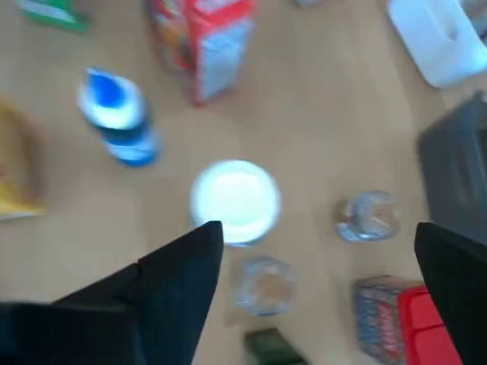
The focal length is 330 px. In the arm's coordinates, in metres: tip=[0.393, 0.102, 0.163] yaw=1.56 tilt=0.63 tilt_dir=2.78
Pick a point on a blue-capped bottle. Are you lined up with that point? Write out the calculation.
Blue-capped bottle: at (112, 99)
Spot straight below the gripper: (252, 247)
Offset right in the image ≈ -0.092 m
Offset up in the image ≈ 0.074 m
Image right, in the arm's axes = (cos(yaw), sin(yaw)) = (cos(1.56), sin(1.56)) = (0.011, 1.000)
Image up, in the arm's axes = (-sin(yaw), cos(yaw)) = (-1.000, 0.011)
Move = offset right × image right + offset up × image up = -0.092 × (0.011, 1.000) + 0.074 × (-1.000, 0.011) = (-0.075, -0.091) m
Target = tip + move = (0.393, 0.102) + (-0.075, -0.091) = (0.318, 0.011) m
Distance to move = √((-0.075)² + (-0.091)²) = 0.118 m
Lined up (within 0.02 m)? 0.118 ≥ 0.02, so no
